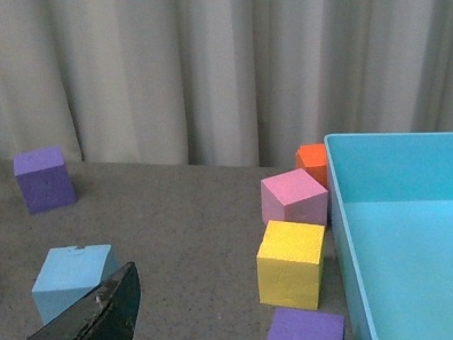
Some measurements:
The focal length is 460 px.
The off-center distance of the plain blue block at (71, 270) from the gripper centerline is 20.0 centimeters left.
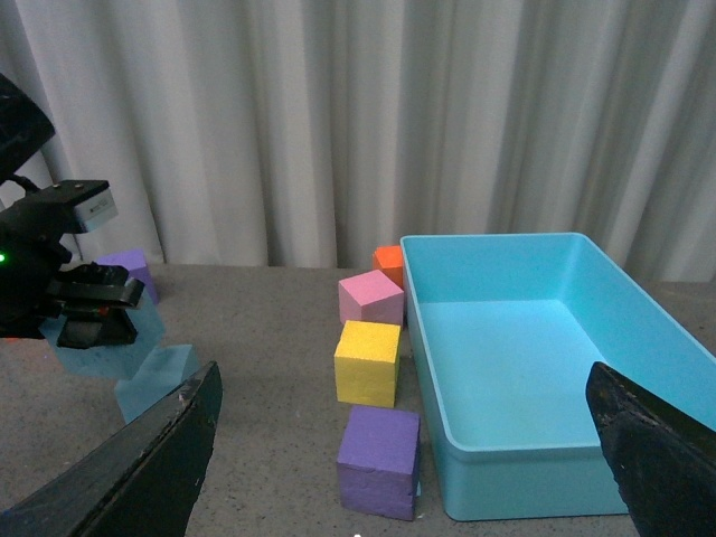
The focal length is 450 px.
The off-center distance of the plain blue block at (168, 366) from the gripper centerline is 18.8 centimeters left.
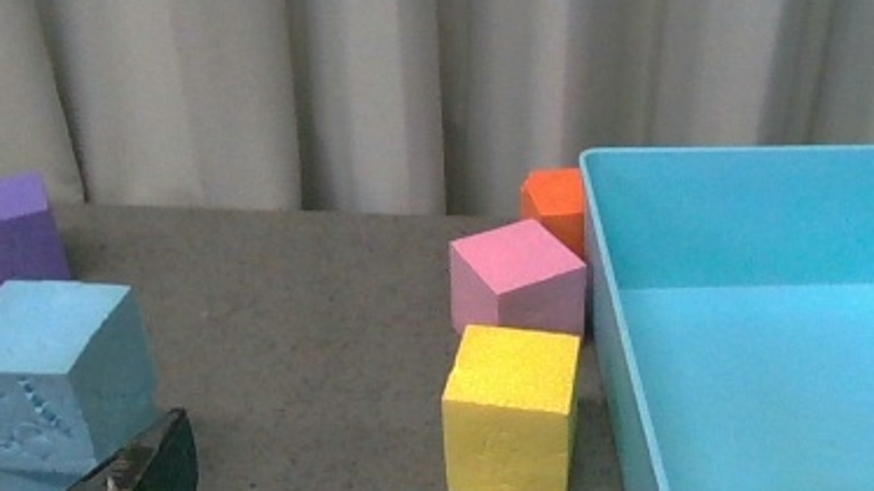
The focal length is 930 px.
The off-center distance of the embossed blue block at (47, 377) from the gripper centerline is 18.3 centimeters left.
